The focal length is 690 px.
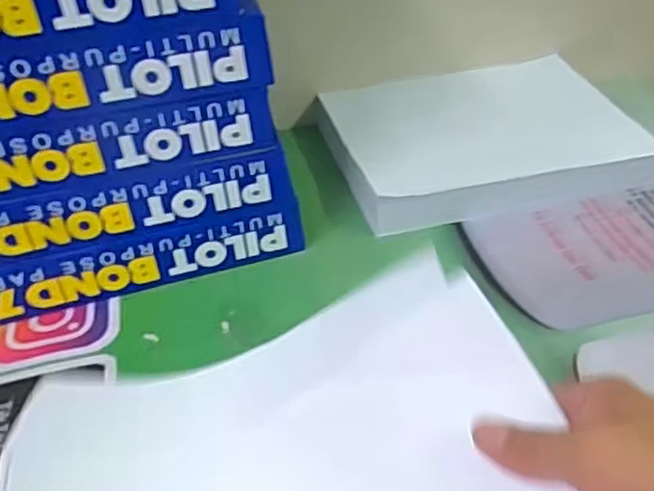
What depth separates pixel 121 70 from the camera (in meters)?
0.440

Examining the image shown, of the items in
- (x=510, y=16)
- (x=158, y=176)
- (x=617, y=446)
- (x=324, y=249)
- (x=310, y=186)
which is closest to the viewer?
(x=617, y=446)

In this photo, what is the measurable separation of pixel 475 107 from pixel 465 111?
14mm

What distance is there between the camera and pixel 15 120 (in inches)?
17.51

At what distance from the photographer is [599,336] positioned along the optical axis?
0.475m

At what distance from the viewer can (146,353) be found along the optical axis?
1.624ft

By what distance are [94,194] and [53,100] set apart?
0.074 m

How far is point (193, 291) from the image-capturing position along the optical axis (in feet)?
1.774

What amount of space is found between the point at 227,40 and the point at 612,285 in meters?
0.334

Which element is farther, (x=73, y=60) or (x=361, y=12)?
(x=361, y=12)

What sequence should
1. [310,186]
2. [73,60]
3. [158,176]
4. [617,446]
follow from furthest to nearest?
1. [310,186]
2. [158,176]
3. [73,60]
4. [617,446]

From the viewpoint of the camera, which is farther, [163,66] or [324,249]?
[324,249]

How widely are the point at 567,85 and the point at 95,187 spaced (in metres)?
0.474

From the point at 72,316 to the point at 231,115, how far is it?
0.197 meters

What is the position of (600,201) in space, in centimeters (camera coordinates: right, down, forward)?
(24.4, -3.9, 60.7)

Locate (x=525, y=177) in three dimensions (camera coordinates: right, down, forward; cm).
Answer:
(18.0, -6.2, 62.1)

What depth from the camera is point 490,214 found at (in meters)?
0.594

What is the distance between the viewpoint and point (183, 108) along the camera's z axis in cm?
46.8

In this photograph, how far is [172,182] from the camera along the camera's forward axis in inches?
19.72

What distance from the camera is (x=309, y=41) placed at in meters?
0.703

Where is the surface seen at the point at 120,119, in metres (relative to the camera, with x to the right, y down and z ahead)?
(-0.134, -0.082, 0.461)

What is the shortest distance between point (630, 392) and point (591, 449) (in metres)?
0.032

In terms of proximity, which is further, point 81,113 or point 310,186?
point 310,186
